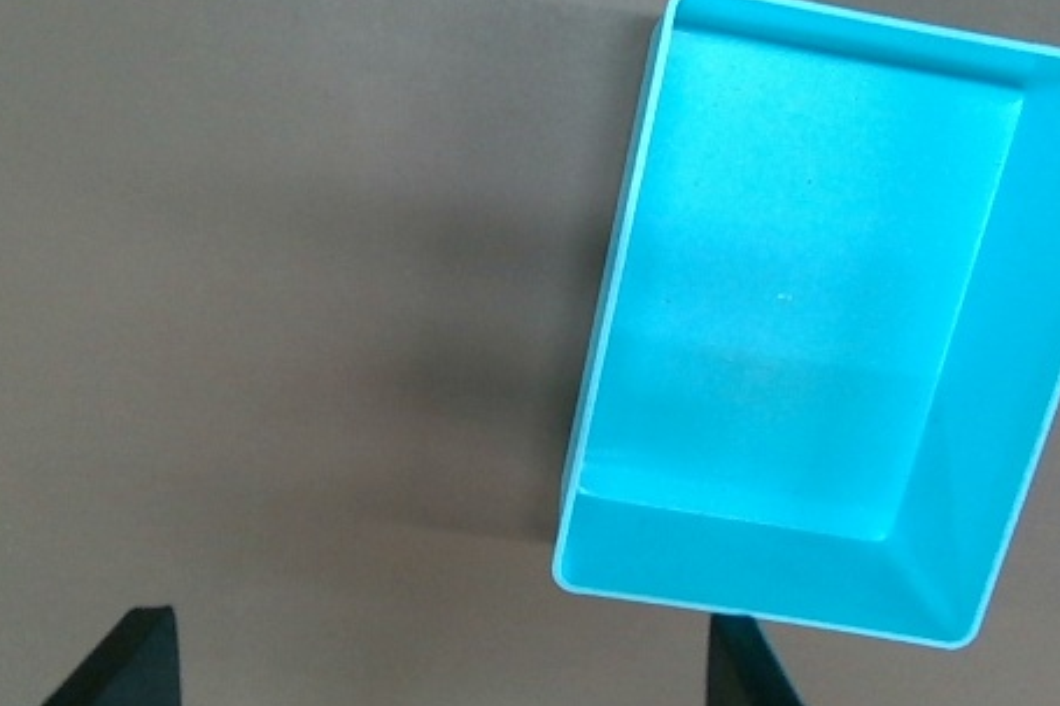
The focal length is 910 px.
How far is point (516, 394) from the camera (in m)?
0.568
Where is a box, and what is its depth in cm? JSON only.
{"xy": [1030, 376], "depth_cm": 48.1}
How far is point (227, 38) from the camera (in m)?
0.514
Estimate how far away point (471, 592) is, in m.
0.604
